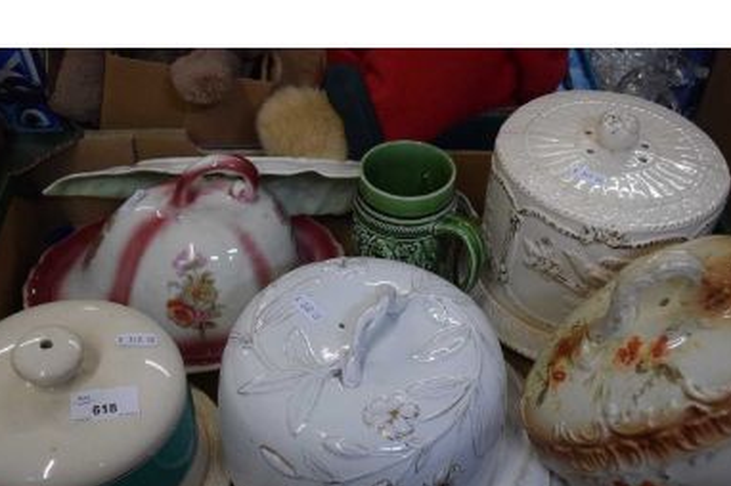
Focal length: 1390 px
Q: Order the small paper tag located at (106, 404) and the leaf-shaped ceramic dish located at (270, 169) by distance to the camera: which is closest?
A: the small paper tag
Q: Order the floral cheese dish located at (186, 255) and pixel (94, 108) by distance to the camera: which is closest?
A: the floral cheese dish located at (186, 255)
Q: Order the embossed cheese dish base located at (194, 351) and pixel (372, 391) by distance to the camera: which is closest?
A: pixel (372, 391)
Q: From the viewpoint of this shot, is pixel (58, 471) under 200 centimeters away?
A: yes
